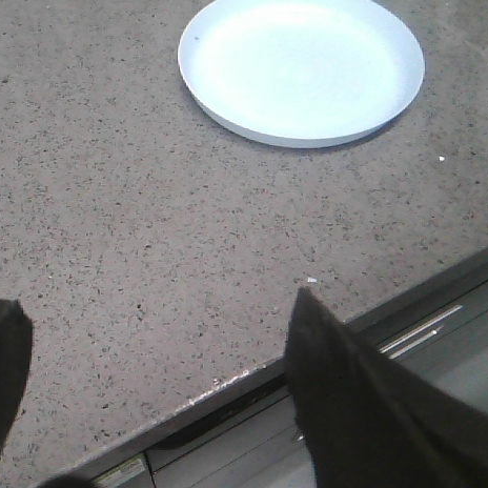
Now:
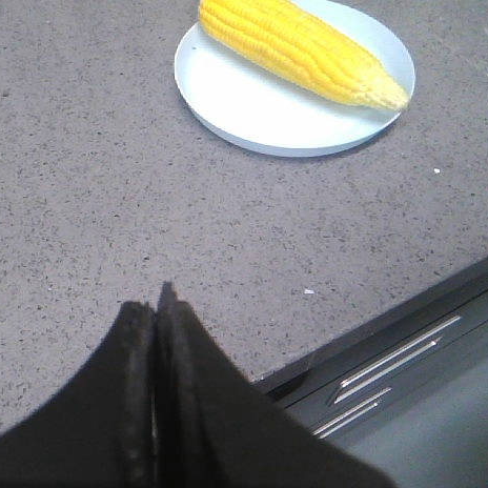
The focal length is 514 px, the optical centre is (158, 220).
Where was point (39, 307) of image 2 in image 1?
[40, 295]
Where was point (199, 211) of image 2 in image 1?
[201, 199]
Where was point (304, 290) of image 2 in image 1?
[307, 279]
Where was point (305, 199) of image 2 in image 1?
[308, 187]
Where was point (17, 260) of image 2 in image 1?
[17, 248]
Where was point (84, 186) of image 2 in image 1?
[85, 174]
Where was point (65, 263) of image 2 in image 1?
[66, 251]
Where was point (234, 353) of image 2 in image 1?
[236, 342]
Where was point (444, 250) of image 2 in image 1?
[448, 239]
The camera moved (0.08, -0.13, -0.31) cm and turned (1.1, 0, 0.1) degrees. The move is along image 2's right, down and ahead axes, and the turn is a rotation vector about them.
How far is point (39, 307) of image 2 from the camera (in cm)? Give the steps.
Match in image 1: (40, 295)
Lens distortion: small
With the camera's turn undone = (40, 295) rotated by (-1.1, 0, -0.1) degrees = (40, 305)
Parallax in y = 305 − 307 = -2 px, too small to triangulate
Estimated depth ≈ 31.3 cm
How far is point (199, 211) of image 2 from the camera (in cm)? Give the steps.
Match in image 1: (201, 199)
Lens distortion: small
With the camera's turn undone = (201, 199) rotated by (-1.1, 0, -0.1) degrees = (201, 209)
Parallax in x = 201 − 199 = 2 px, too small to triangulate
Estimated depth ≈ 34.9 cm
